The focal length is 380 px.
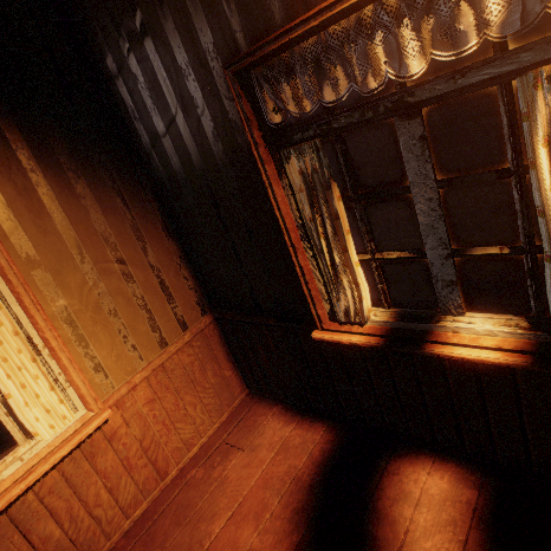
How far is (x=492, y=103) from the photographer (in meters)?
11.3

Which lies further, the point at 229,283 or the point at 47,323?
the point at 229,283

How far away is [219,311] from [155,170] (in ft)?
4.07

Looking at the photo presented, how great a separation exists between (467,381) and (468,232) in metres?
5.78

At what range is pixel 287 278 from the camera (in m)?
2.48

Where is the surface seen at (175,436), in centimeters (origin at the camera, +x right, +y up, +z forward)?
(-78, -123, 291)

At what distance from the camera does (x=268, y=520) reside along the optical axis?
2.36 m

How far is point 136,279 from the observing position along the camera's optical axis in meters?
2.70

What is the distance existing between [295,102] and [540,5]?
0.92 m

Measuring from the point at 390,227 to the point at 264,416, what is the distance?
21.4 feet

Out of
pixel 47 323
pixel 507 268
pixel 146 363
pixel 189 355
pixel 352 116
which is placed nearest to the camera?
pixel 352 116

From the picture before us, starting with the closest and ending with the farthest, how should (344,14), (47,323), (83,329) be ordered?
(344,14) → (47,323) → (83,329)

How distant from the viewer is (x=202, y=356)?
3.10 metres

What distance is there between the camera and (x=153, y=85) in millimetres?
2291

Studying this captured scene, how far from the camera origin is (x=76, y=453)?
2.35 meters

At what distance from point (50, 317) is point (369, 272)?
5662 mm

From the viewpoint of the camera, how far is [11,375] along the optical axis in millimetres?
2073

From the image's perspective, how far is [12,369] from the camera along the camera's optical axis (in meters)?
2.07

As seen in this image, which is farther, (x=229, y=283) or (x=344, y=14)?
(x=229, y=283)

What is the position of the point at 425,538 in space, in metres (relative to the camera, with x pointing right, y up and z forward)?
(0.74, -1.32, 2.03)

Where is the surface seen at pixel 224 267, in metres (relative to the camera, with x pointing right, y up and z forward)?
(-0.40, 0.06, 2.83)

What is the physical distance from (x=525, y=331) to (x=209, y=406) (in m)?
2.32
